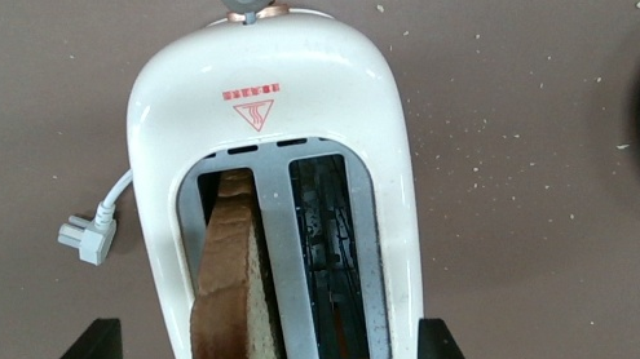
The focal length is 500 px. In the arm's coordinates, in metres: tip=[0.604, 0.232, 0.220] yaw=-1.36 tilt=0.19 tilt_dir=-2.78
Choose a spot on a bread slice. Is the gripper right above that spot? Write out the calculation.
Bread slice: pixel (230, 320)
Spot straight below the gripper: (276, 231)
Error right in the picture: about -0.015 m
Error up in the picture: about -0.004 m
Picture right, in the arm's axes = (cos(yaw), sin(yaw)) = (cos(-1.36), sin(-1.36)) = (0.209, -0.978)
Picture up, in the arm's axes = (-sin(yaw), cos(yaw)) = (0.978, 0.209)
Move = error right * picture right + error up * picture up = -0.015 * (0.209, -0.978) + (-0.004) * (0.978, 0.209) = (-0.007, 0.014) m
Target = tip + move = (0.604, 0.232) + (-0.007, 0.014) = (0.597, 0.246) m
Length of the move = sqrt((-0.007)^2 + 0.014^2) = 0.016 m
Lined up (within 0.02 m)? 0.016 < 0.02, so yes
